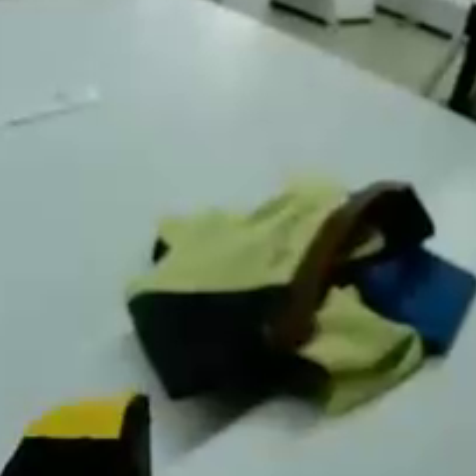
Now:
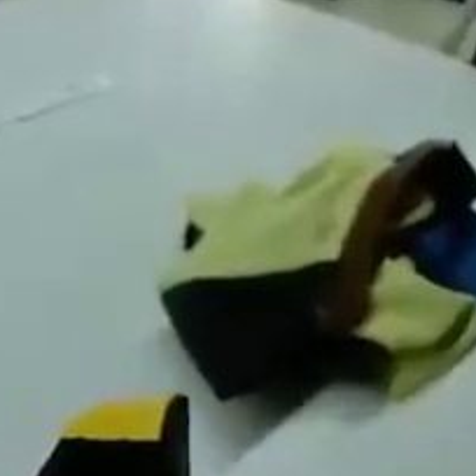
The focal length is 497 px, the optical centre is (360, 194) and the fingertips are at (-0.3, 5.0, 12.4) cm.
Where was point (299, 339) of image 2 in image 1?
[247, 354]
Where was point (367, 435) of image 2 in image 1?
[305, 445]
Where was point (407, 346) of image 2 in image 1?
[345, 368]
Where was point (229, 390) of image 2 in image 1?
[180, 393]
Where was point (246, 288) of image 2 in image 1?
[202, 303]
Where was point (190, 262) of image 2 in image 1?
[155, 275]
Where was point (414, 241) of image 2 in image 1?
[362, 273]
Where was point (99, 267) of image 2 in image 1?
[72, 271]
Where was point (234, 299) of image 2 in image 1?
[191, 313]
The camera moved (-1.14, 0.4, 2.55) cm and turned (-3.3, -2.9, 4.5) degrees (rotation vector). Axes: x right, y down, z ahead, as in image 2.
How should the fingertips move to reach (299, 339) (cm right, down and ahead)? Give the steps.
In image 1: (247, 354)
Lens distortion: too large to triangulate
Estimated depth ~ 22.8 cm
Right of the camera ~ -2.9 cm
Down from the camera ~ 6.9 cm
Offset = (right, down, depth) - fingertips = (-2.9, 6.9, 22.8) - (-0.3, 5.0, 12.4) = (-2.6, 1.9, 10.4) cm
Between the fingers? no
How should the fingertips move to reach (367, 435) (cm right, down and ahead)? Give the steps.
In image 1: (305, 445)
Lens distortion: too large to triangulate
Estimated depth ~ 22.5 cm
Right of the camera ~ 0.3 cm
Down from the camera ~ 11.9 cm
Offset = (right, down, depth) - fingertips = (0.3, 11.9, 22.5) - (-0.3, 5.0, 12.4) = (0.6, 6.9, 10.1) cm
Between the fingers? no
